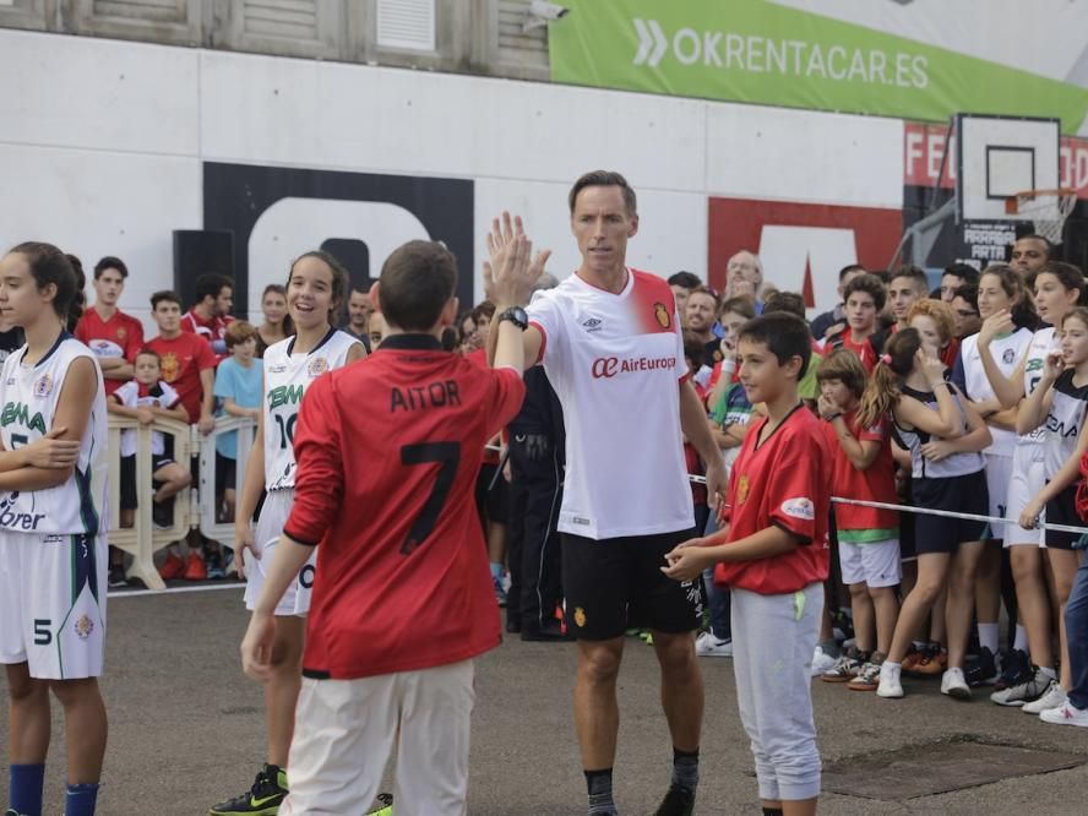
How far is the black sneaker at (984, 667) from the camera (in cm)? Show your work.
Edge pixels: (981, 646), (981, 686)
Physical size parallel to the image plane ≈ 21.7 cm
Apparent size = 686 − 646 = 40 px
Focal length ≈ 3040 px
Depth = focal length × physical size ÷ apparent size = 3040 × 21.7 ÷ 40 = 1649.2 cm
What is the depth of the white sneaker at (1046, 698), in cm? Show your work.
Edge pixels: (1026, 713), (1062, 686)
Physical size parallel to the image plane ≈ 22.4 cm
Apparent size = √((1062 − 1026)² + (713 − 686)²) = 45 px
Depth = focal length × physical size ÷ apparent size = 3040 × 22.4 ÷ 45 = 1513.2 cm
